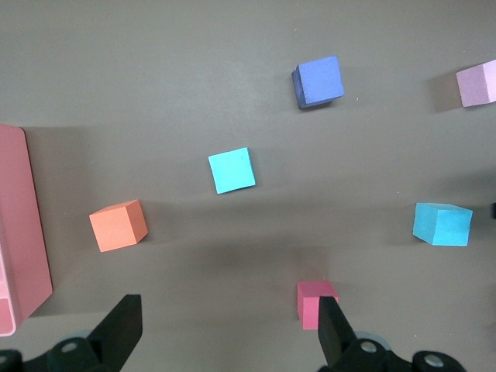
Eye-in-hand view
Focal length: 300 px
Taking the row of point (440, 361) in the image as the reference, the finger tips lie above it.
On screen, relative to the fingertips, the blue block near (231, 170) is higher.
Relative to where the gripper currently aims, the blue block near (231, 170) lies 0.019 m to the left and 0.065 m up.
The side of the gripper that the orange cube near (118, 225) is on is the left.
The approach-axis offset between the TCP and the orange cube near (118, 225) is 0.300 m.
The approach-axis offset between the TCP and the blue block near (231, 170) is 0.302 m.
